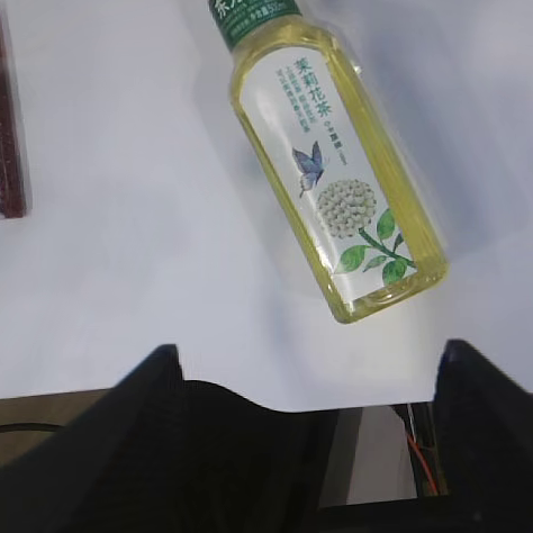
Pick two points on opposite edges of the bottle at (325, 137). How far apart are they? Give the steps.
Actual size ≈ 5.8 cm
Edge pixels: (263, 168), (376, 113)
Size in pixels = √((376 − 263)² + (168 − 113)²) = 126 px
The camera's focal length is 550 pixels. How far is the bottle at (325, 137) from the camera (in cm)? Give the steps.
Distance = focal length × actual size / size in pixels = 550 × 5.8 / 126 = 25.3 cm
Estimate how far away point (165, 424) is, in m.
0.10
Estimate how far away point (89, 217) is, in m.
0.33
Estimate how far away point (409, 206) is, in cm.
24.8
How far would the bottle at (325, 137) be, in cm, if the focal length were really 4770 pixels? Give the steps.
Distance = focal length × actual size / size in pixels = 4770 × 5.8 / 126 = 219.6 cm
